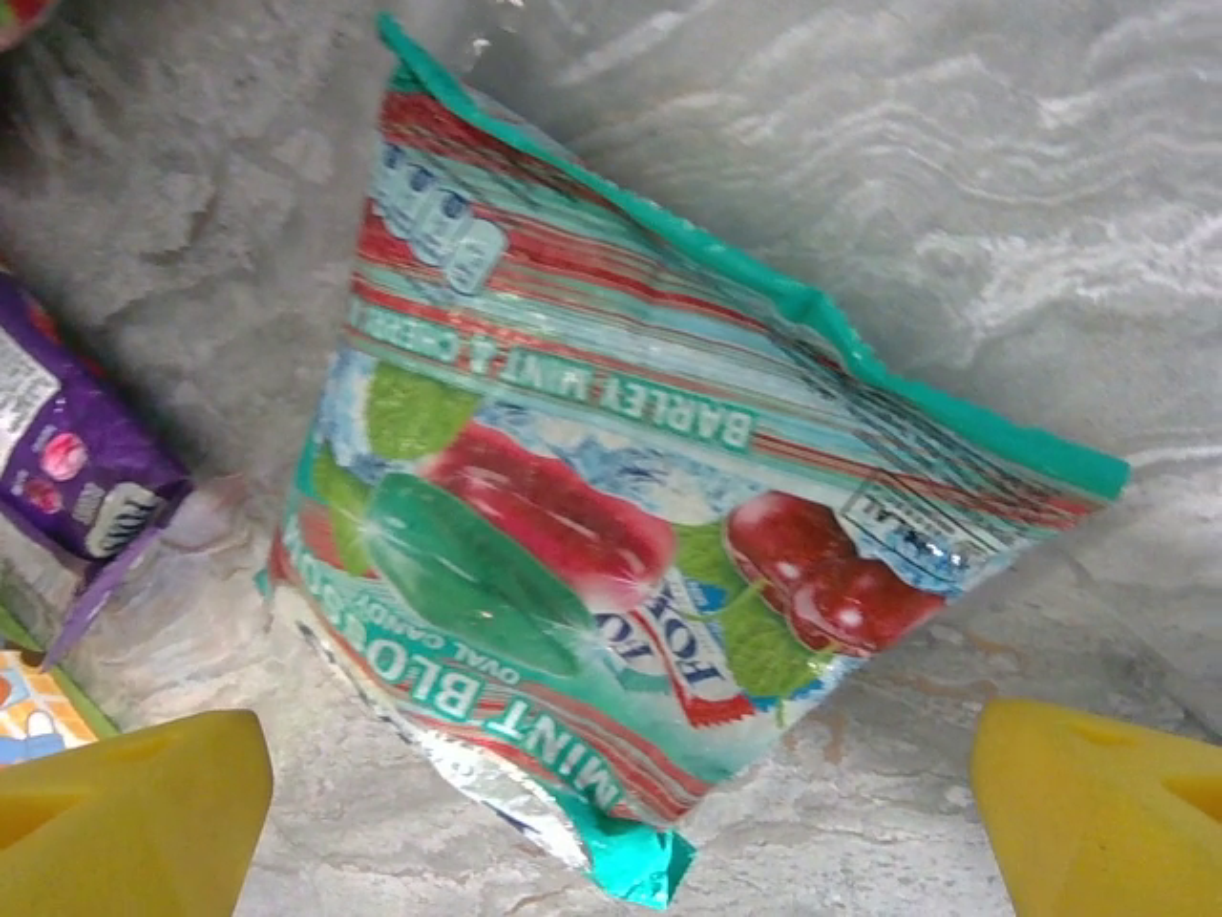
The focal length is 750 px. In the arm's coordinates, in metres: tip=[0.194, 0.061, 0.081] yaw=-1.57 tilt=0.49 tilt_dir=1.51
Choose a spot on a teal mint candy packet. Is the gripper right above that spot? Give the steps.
Teal mint candy packet: at (631, 537)
Going straight down, the gripper lands at: (714, 608)
Error right in the image: about -0.014 m
Error up in the image: about 0.010 m
Image right, in the arm's axes = (cos(yaw), sin(yaw)) = (cos(-1.57), sin(-1.57)) = (0.001, -1.000)
Image up, in the arm's axes = (-sin(yaw), cos(yaw)) = (1.000, 0.001)
Move = error right * image right + error up * image up = -0.014 * (0.001, -1.000) + 0.010 * (1.000, 0.001) = (0.010, 0.014) m
New position = tip + move = (0.194, 0.061) + (0.010, 0.014) = (0.204, 0.075) m
Distance to move = sqrt(0.010^2 + 0.014^2) = 0.017 m
Lined up (within 0.02 m)? 0.017 < 0.02, so yes
